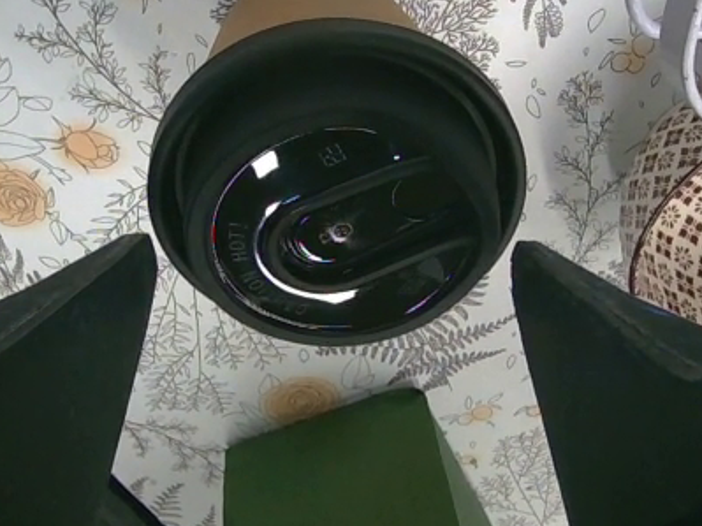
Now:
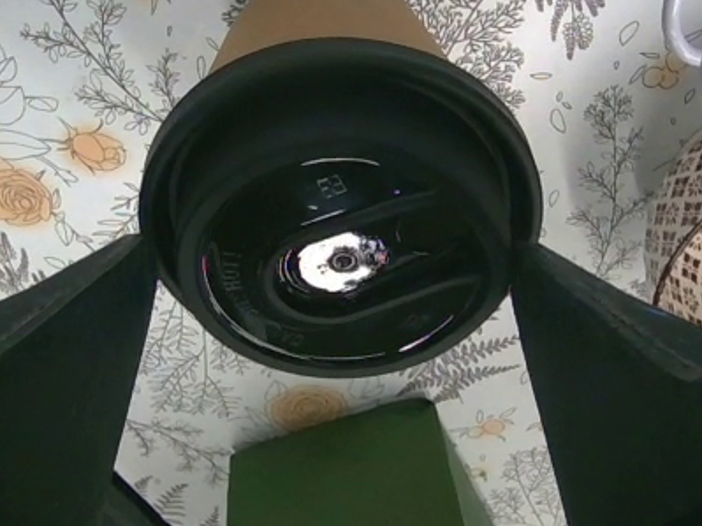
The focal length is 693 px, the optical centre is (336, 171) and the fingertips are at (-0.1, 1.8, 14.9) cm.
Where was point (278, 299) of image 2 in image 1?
[283, 269]
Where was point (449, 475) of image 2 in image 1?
[440, 464]
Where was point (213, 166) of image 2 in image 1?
[217, 139]
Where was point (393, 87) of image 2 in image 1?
[381, 61]
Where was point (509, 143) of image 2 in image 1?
[494, 114]
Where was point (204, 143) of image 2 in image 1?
[210, 121]
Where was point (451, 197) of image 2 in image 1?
[444, 162]
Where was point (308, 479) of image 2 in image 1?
[303, 469]
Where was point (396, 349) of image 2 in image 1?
[396, 314]
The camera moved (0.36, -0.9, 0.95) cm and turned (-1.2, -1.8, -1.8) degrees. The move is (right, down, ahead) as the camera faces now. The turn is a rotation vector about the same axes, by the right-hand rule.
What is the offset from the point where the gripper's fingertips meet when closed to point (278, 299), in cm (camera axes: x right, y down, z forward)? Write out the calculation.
In image 1: (283, 269)
Lens distortion: small
Without the rotation = (283, 269) rotated by (1.2, 1.8, 1.8) degrees = (302, 253)
Disparity in y = 253 - 299 = -46 px
Pixels from centre = 253 - 171 = 82 px
Depth = (focal length * move down - pixels from centre * move ahead) / disparity = (693 * (-0.9) - 82 * 0.95) / (-46) = (-623.7 - 77.9) / (-46) = -701.6 / (-46) = 15.3 cm
Right of the camera = (x - centre x) * depth / focal length = (278 - 336) * 15.3 / 693 = -1.3 cm
Down from the camera = (y - centre y) * depth / focal length = (299 - 171) * 15.3 / 693 = 2.8 cm
From the fingertips = (right, down, depth) - fingertips = (-1.3, 2.8, 15.3) - (-0.1, 1.8, 14.9) = (-1.2, 1.0, 0.4) cm
Is that point where the fingertips would close? yes
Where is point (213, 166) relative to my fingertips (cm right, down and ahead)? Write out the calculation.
In image 1: (217, 139)
Lens distortion: small
Without the rotation = (217, 139) rotated by (1.2, 1.8, 1.8) degrees = (240, 121)
Disparity in y = 121 - 166 = -45 px
Pixels from centre = 121 - 171 = -50 px
Depth = (focal length * move down - pixels from centre * move ahead) / disparity = (693 * (-0.9) - (-50) * 0.95) / (-45) = (-623.7 - (-47.5)) / (-45) = -576.2 / (-45) = 12.8 cm
Right of the camera = (x - centre x) * depth / focal length = (213 - 336) * 12.8 / 693 = -2.3 cm
Down from the camera = (y - centre y) * depth / focal length = (166 - 171) * 12.8 / 693 = -0.1 cm
From the fingertips = (right, down, depth) - fingertips = (-2.3, -0.1, 12.8) - (-0.1, 1.8, 14.9) = (-2.2, -1.9, -2.1) cm
Is that point where the fingertips would close? no
